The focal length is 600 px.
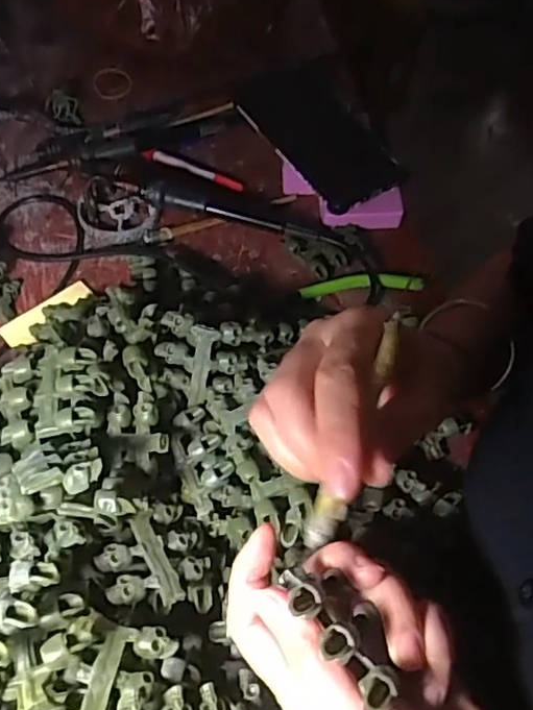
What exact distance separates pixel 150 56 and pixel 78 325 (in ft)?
1.182

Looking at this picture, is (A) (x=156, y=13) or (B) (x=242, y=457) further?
(A) (x=156, y=13)

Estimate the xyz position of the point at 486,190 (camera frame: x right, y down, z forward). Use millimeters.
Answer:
(636, -476, 1745)

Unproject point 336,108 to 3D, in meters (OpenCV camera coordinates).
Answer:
(0.089, -0.314, 0.773)

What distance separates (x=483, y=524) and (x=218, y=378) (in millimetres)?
181

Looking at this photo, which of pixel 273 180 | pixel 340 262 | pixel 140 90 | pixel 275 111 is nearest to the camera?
pixel 340 262

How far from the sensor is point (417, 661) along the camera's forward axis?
243 mm

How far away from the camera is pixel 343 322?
0.268 m

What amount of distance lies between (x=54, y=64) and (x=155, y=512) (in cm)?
53.4

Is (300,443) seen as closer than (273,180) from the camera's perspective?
Yes

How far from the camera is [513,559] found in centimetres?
30.1

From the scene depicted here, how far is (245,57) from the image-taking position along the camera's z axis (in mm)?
662

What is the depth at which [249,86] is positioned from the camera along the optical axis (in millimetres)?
682

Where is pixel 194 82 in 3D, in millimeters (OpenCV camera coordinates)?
(-77, -289, 644)

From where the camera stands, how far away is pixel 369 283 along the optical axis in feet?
1.606

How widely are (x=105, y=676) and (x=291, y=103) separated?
0.654 meters

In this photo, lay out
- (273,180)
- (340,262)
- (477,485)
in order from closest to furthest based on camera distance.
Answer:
1. (477,485)
2. (340,262)
3. (273,180)

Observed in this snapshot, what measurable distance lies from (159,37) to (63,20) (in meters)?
0.177

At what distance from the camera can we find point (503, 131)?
5.710 feet

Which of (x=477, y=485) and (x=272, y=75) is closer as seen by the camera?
(x=477, y=485)

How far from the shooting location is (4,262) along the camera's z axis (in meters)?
0.494

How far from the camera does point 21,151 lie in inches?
22.76

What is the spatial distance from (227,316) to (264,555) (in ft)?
0.694
